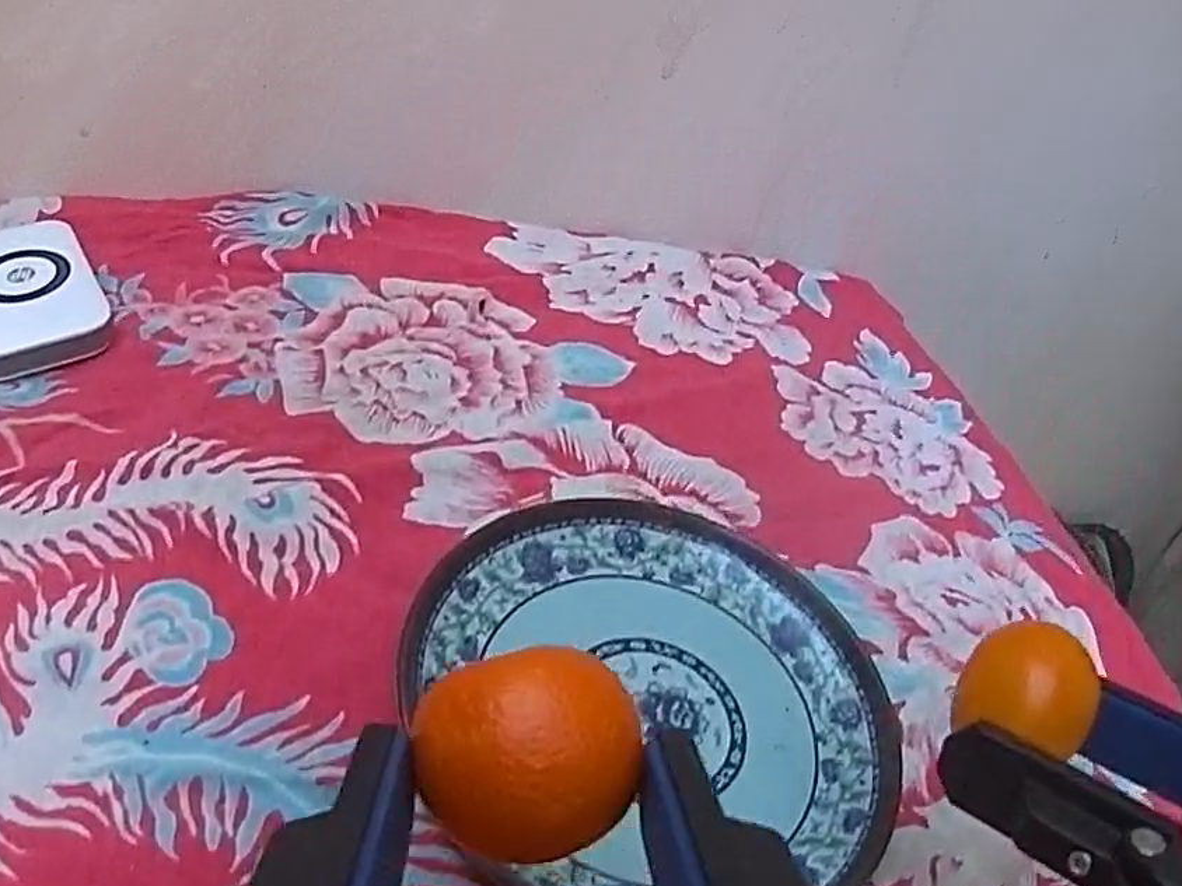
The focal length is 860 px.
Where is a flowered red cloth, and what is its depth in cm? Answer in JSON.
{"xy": [30, 651], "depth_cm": 20.4}
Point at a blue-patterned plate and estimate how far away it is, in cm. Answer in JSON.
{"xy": [730, 651], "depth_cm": 26.1}
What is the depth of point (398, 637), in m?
0.241
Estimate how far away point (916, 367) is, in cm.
45.4
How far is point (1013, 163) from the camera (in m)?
0.462
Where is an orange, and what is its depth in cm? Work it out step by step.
Pixel: (527, 746)
Endpoints: (504, 653), (553, 859)
Size in the image = √((553 - 504)² + (859 - 653)²) = 212 px
True size ≈ 2.9 cm
Distance from the camera = focal length × true size / size in the image = 860 × 2.9 / 212 = 11.8 cm
